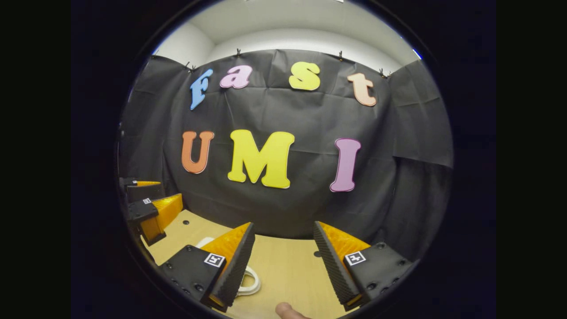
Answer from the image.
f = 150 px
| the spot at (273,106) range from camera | 68 cm. |
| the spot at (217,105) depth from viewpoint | 73 cm. |
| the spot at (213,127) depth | 76 cm. |
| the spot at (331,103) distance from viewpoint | 65 cm. |
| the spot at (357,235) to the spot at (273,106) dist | 100 cm. |
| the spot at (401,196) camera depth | 69 cm. |
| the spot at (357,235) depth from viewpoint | 76 cm. |
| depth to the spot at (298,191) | 73 cm. |
